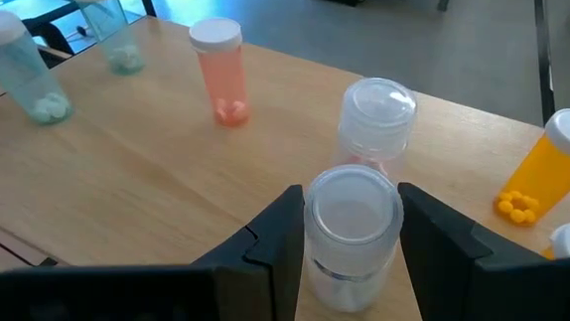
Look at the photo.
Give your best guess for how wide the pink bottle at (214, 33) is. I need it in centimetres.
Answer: ~2.2cm
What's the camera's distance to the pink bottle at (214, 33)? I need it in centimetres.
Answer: ~16.6cm
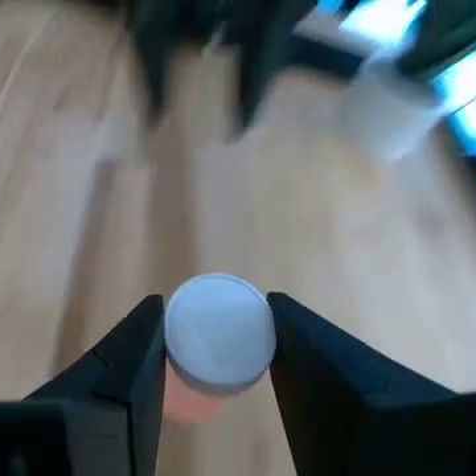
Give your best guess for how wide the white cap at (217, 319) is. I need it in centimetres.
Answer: ~2.3cm
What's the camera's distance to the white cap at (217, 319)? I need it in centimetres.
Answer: ~9.2cm
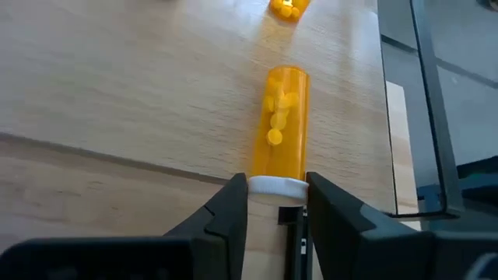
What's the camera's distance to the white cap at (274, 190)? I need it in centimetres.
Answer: ~9.0cm
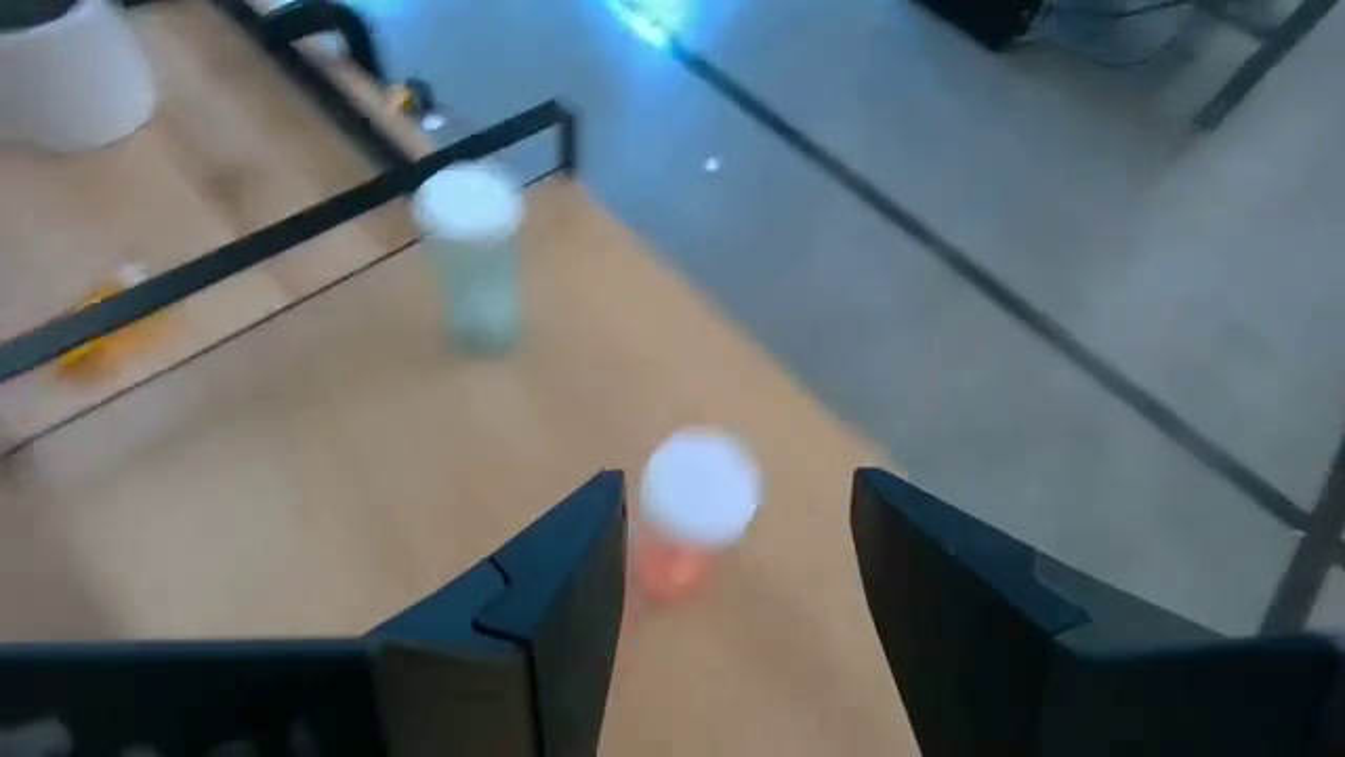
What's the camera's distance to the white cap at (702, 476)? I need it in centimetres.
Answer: ~15.3cm
